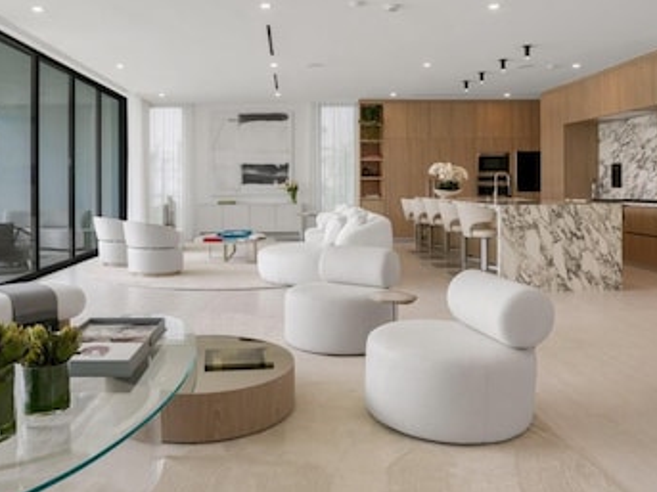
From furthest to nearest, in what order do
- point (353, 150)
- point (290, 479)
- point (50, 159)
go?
point (353, 150) > point (50, 159) > point (290, 479)

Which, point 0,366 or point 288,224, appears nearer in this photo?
point 0,366

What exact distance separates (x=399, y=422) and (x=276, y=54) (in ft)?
20.4

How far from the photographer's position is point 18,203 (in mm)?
7031

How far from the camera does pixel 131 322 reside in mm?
3067

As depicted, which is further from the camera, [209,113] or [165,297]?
[209,113]

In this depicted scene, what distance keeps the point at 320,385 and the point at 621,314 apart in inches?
137

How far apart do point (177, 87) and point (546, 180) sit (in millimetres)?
7224

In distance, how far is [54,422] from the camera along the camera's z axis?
1958 mm

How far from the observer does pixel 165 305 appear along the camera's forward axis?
5.82m

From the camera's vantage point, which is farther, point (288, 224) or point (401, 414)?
point (288, 224)

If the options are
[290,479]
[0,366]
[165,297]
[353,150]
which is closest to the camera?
[0,366]

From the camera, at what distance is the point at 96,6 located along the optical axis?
5.65 meters

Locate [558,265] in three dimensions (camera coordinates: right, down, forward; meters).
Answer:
(2.65, 0.19, 6.98)

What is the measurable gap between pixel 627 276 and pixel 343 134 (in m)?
6.47

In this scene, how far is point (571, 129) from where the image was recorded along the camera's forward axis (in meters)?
10.5

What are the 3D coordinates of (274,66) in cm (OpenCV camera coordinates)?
(-83, -276, 866)

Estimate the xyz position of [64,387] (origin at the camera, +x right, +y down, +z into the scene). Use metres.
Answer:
(-0.92, 0.49, 2.04)

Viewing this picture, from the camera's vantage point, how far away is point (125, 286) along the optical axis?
6.91 m

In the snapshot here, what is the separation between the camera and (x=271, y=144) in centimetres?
1261

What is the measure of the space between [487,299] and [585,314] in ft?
10.2

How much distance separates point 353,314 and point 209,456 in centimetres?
173

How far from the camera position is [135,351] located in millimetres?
2486
